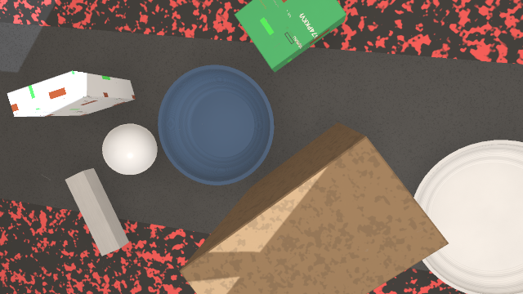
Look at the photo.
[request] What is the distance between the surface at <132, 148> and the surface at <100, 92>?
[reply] 0.06 m
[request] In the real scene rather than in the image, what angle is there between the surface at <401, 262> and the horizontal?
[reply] 0°
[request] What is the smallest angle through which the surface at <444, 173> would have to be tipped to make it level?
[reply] 22°
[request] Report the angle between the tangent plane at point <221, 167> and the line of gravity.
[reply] 45°
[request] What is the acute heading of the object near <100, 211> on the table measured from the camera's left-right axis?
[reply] 65°
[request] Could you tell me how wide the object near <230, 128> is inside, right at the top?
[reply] 0.12 m
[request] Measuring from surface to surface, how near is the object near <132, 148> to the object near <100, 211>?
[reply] 0.04 m
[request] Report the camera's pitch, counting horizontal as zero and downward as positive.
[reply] 79°
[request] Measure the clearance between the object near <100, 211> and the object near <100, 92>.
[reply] 0.07 m
